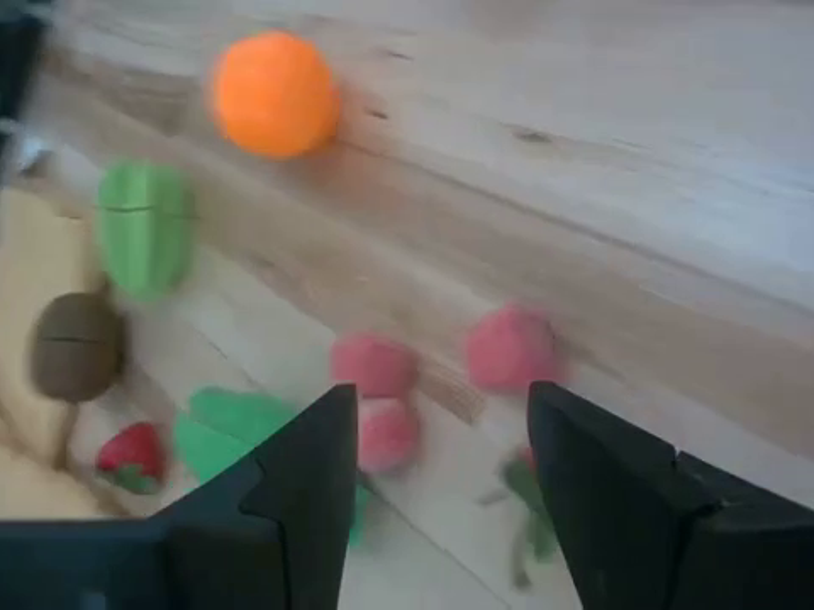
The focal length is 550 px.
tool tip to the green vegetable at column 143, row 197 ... 24.7 centimetres.
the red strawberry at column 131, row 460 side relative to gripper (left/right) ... Left.
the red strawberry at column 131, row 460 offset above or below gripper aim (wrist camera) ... Down: 12.0 centimetres.
